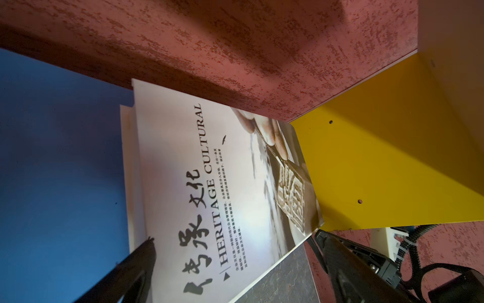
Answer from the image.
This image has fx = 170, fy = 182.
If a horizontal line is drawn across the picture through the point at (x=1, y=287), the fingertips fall above it.
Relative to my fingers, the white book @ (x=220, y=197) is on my left.
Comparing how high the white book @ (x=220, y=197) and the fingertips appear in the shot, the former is higher.
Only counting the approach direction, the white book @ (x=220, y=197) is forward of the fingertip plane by 0.05 m.
